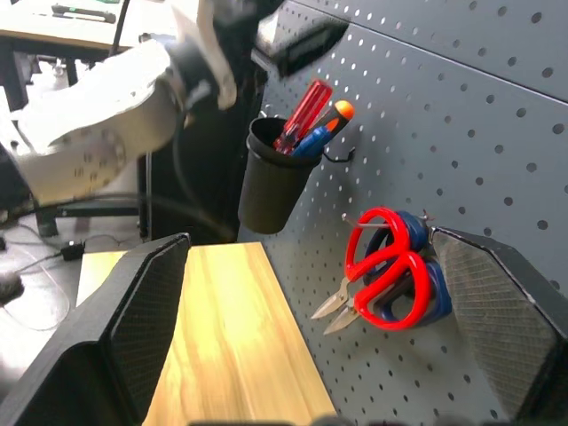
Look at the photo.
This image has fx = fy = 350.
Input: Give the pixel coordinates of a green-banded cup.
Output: no green-banded cup visible
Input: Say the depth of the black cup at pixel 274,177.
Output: approx. 34.4 cm
